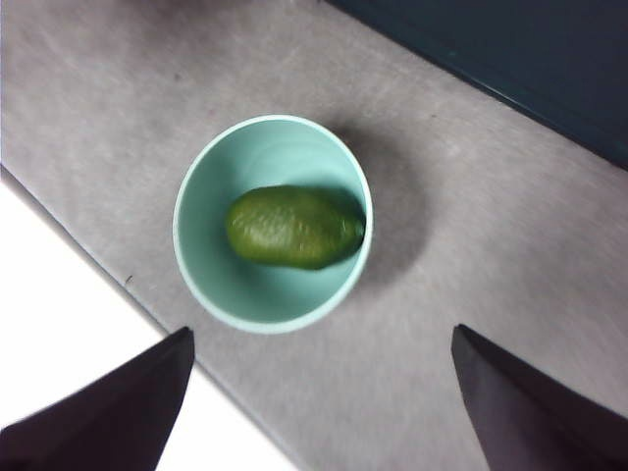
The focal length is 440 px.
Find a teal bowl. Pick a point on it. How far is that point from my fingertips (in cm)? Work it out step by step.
Where the fingertips would meet: pixel (325, 340), depth ≈ 12.3 cm
Teal bowl: pixel (267, 151), depth ≈ 27.5 cm
Ahead = object depth - fingertip depth = 27.5 - 12.3 = 15.2 cm
Right of the fingertips ≈ -3.5 cm
Down from the fingertips ≈ -8.1 cm
Total distance = √(ahead² + right² + down²) = √(15.2² + (-3.5)² + (-8.1)²) = 17.6 cm
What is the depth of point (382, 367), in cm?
27.2
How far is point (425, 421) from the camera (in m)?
0.26
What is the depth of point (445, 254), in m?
0.27
